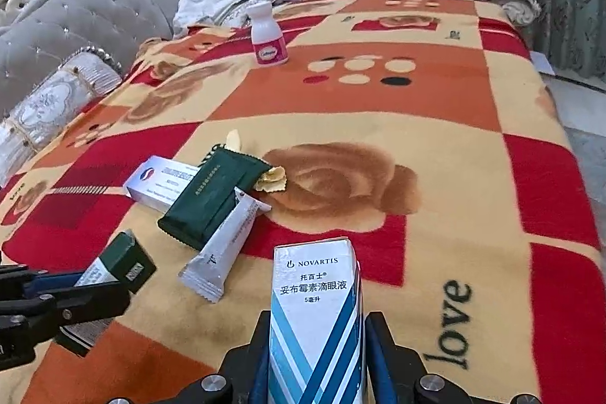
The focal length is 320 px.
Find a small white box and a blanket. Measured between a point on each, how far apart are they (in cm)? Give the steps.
Small white box: pixel (317, 330), depth ≈ 9.4 cm
Blanket: pixel (410, 122), depth ≈ 28.0 cm
Offset in the image plane ≈ 16.3 cm
Depth offset = 28.0 − 9.4 = 18.6 cm
Total distance = √(offset in the image plane² + depth offset²) = √(16.3² + 18.6²) = 24.7 cm
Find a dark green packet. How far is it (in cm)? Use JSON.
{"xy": [206, 202], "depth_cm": 22.9}
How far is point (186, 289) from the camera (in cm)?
20.8
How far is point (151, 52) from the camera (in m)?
0.846
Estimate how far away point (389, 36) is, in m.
0.459
